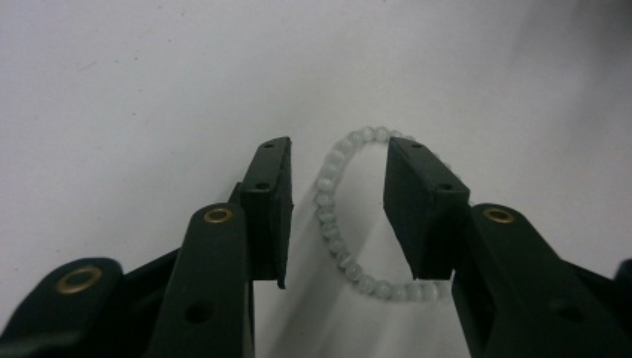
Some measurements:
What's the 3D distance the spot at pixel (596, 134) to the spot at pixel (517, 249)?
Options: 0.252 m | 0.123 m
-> 0.123 m
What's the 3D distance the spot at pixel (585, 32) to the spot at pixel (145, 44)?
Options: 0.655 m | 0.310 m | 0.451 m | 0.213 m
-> 0.213 m
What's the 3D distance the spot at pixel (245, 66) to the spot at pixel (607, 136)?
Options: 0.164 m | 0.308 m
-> 0.164 m
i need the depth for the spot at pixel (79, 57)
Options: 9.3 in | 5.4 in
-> 5.4 in
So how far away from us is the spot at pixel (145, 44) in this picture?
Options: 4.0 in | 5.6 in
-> 5.6 in
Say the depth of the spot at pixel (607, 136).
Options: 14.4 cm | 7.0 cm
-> 14.4 cm
